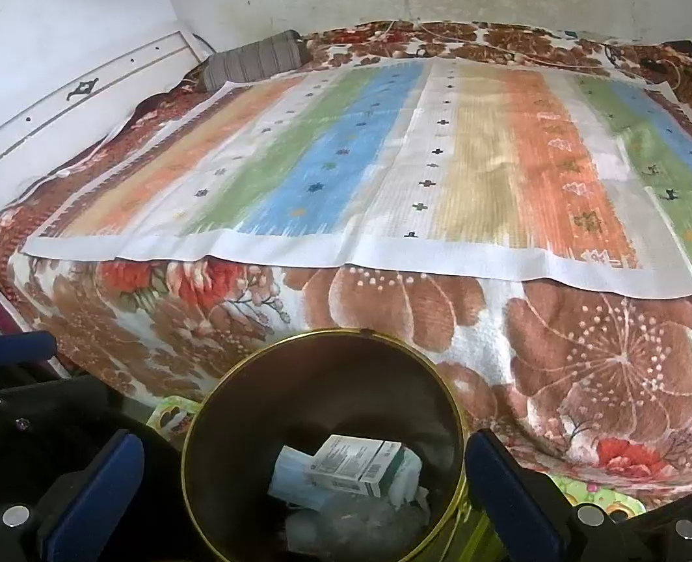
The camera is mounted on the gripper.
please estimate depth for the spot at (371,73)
Around 95.7cm
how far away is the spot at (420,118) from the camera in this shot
Around 64.5cm
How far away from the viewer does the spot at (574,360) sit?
Around 30.3cm
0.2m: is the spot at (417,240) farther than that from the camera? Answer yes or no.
Yes
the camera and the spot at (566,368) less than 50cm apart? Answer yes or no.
Yes
